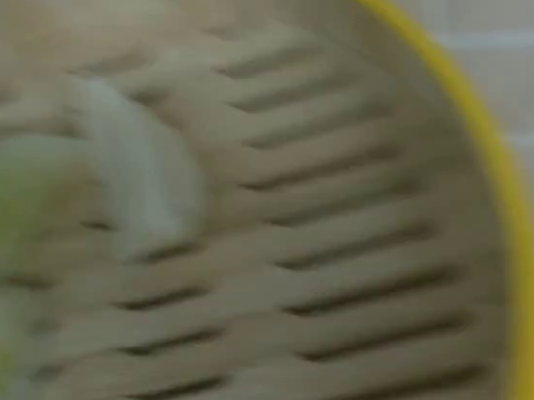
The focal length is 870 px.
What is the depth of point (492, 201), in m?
0.23
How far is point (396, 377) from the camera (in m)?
0.24
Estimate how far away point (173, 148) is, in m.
0.28
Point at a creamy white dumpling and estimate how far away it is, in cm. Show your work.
Pixel: (144, 157)
Edge pixels: (98, 173), (188, 146)
Span in the image = sqrt((188 - 98)**2 + (173 - 146)**2) = 94 px
True span ~ 2.9 cm
Distance = focal length * true span / span in the image = 870 * 2.9 / 94 = 26.8 cm
